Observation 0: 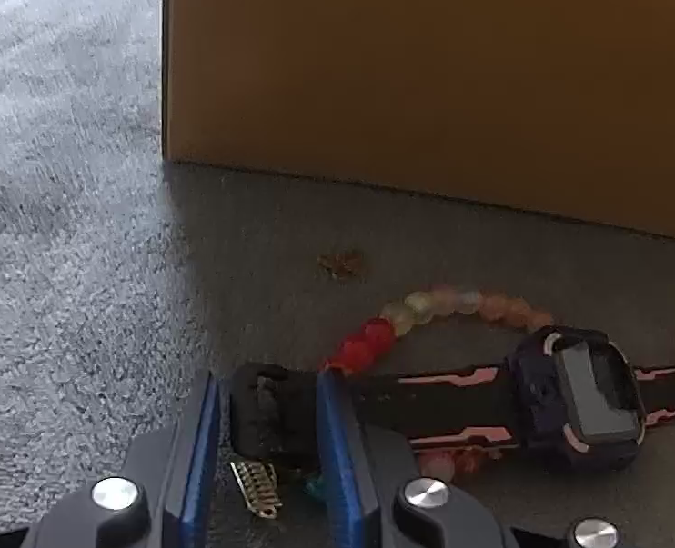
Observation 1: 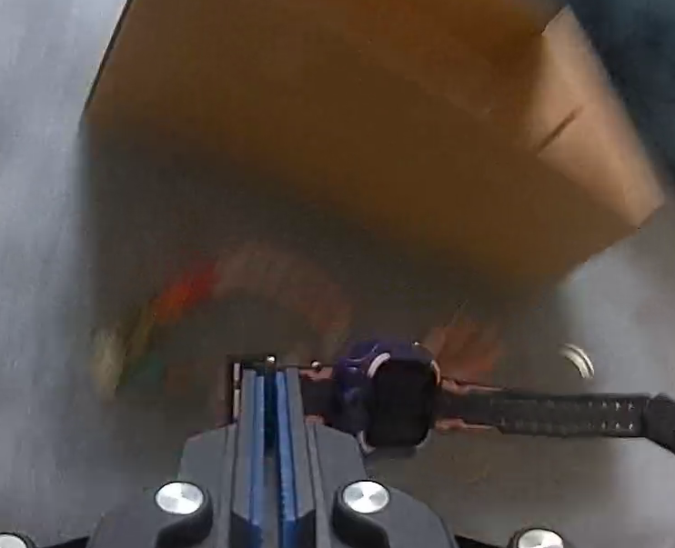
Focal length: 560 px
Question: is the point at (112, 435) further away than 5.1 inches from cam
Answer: yep

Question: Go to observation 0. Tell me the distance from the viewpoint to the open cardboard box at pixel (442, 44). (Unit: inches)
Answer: around 6.2 inches

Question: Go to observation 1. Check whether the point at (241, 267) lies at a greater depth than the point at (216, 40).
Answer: yep

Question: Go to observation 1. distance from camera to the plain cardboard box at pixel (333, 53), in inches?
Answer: around 7.8 inches

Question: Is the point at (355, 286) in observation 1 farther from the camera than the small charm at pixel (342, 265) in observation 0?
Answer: yep

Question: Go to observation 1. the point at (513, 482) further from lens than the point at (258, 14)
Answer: yep

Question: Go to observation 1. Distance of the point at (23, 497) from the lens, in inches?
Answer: around 5.9 inches

